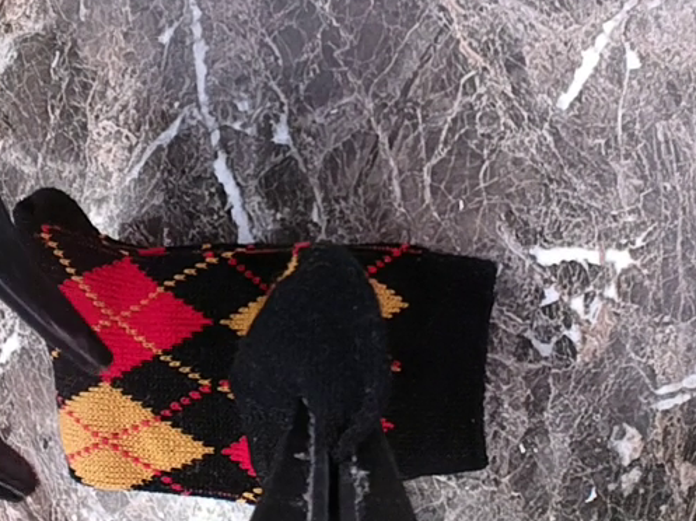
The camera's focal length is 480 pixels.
Along the camera's viewing axis, the surface at (171,485) is 4.8 inches out.
Out of the surface at (597,41) and the surface at (202,415), the one further from the camera is the surface at (597,41).
The camera is separated from the surface at (391,119) by 6.4 inches.
The distance from the camera to the surface at (210,419) is 5.1 inches.
The distance between the lens and the surface at (693,230) is 5.8 inches.
